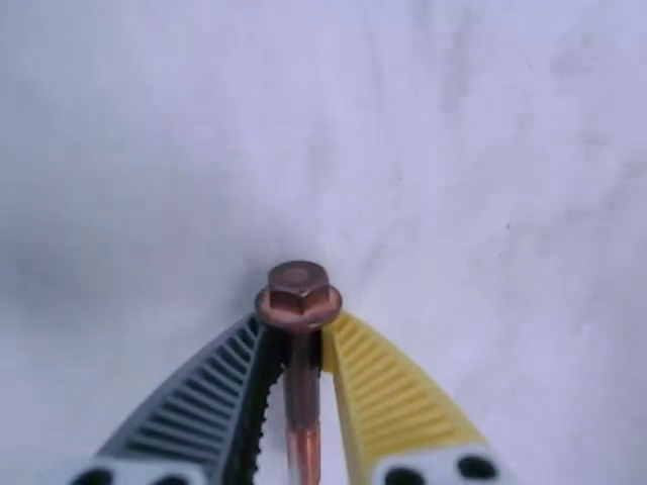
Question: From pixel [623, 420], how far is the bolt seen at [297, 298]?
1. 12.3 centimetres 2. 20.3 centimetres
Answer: 1

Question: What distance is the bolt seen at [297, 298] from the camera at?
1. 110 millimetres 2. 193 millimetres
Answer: 1

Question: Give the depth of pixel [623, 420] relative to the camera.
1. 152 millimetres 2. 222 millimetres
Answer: 1

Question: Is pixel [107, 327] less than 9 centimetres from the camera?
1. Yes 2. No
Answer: 2

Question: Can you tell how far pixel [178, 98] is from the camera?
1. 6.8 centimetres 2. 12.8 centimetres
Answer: 2

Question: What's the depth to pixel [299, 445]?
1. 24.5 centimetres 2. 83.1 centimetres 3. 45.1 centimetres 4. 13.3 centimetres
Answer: 4

